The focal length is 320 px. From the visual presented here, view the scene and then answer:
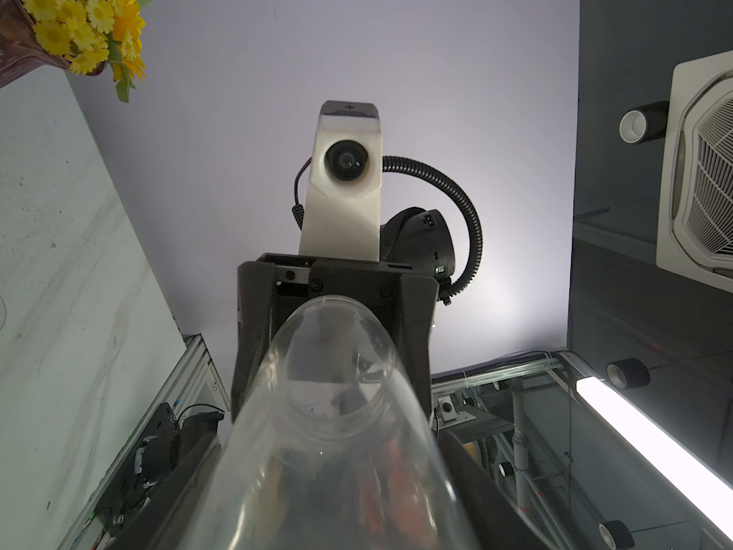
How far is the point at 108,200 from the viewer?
0.54 metres

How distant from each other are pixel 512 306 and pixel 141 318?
846 millimetres

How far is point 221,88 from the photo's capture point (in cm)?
59.1

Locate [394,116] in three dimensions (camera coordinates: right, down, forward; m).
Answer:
(0.053, -0.304, 0.657)

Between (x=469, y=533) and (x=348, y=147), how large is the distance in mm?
142

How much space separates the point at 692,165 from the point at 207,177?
6.968 feet

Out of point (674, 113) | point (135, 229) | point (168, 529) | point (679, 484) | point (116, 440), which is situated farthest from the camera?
point (674, 113)

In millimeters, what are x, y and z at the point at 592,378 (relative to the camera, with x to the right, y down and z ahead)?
(505, 220, 784)

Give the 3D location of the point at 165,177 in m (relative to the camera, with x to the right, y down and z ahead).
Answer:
(-0.431, -0.195, 0.631)

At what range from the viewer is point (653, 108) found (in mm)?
1759

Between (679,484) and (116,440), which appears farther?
(679,484)

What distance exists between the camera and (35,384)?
13.72 inches

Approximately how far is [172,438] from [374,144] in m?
0.58

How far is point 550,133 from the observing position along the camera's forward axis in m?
0.70

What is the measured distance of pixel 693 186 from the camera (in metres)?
1.68

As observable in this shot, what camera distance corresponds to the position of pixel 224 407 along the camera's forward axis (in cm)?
82.0

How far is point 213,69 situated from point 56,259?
417 mm

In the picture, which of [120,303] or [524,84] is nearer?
[120,303]

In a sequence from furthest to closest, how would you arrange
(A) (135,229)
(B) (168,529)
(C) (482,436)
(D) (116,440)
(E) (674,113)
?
(E) (674,113)
(C) (482,436)
(A) (135,229)
(D) (116,440)
(B) (168,529)

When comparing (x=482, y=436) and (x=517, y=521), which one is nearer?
(x=517, y=521)

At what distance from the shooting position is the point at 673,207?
70.82 inches

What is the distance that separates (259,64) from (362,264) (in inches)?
22.95

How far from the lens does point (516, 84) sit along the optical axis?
0.66 meters
